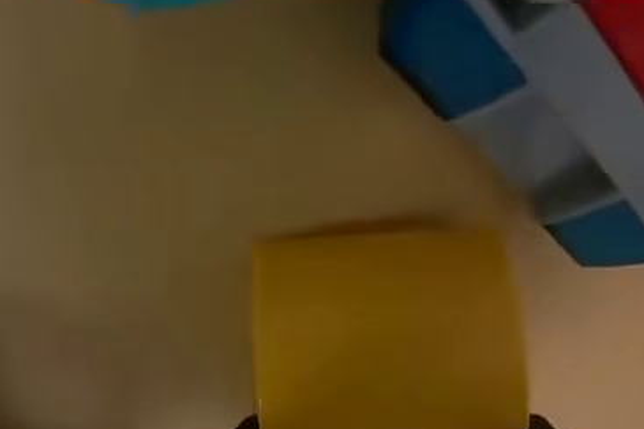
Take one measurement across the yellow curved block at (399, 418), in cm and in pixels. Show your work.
Actual size ≈ 3.2 cm
Opposite edges: (260, 427), (528, 410)
Apparent size = √((528 - 260)² + (427 - 410)²) = 269 px
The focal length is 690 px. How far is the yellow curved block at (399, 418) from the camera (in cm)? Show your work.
Distance from the camera = focal length · actual size / apparent size = 690 · 3.2 / 269 = 8.2 cm
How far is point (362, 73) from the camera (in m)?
0.08
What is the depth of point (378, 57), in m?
0.08
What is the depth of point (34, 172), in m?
0.08
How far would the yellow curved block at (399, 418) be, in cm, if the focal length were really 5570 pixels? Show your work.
Distance from the camera = focal length · actual size / apparent size = 5570 · 3.2 / 269 = 66.3 cm
